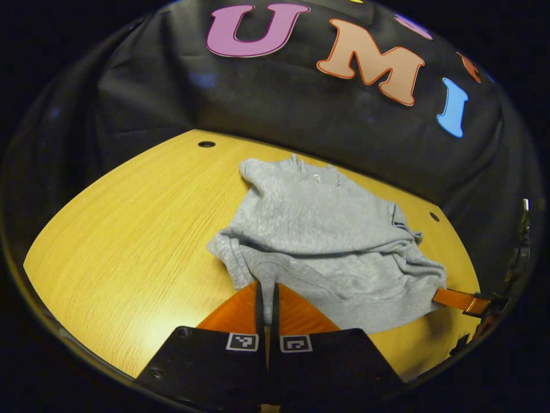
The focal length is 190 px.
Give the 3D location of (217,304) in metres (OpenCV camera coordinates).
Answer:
(-0.061, 0.118, 0.162)

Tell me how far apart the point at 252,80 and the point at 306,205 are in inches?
18.46

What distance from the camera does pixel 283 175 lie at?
0.332 metres

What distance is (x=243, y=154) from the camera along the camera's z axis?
489 mm

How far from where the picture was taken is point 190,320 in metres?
0.138

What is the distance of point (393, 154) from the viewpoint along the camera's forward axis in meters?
0.492

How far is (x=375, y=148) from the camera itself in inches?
19.80

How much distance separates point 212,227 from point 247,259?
0.098 m

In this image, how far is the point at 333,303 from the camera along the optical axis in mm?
173

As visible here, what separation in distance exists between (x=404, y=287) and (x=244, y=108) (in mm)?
645

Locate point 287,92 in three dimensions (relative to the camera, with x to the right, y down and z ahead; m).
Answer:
(0.038, -0.381, 0.441)

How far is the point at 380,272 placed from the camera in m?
0.224

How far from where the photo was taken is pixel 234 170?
0.400 meters

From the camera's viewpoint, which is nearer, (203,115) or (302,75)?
(302,75)

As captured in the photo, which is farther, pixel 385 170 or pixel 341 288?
pixel 385 170

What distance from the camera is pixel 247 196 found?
0.293m

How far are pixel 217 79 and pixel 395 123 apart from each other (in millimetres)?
579

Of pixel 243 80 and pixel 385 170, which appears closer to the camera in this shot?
pixel 243 80

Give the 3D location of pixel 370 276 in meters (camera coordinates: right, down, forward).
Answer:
(0.137, 0.111, 0.218)

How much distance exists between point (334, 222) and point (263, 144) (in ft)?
1.397

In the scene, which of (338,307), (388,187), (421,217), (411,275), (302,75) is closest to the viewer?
(338,307)

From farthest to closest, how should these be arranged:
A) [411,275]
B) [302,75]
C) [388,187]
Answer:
[388,187] > [302,75] > [411,275]

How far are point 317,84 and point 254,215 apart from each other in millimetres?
464
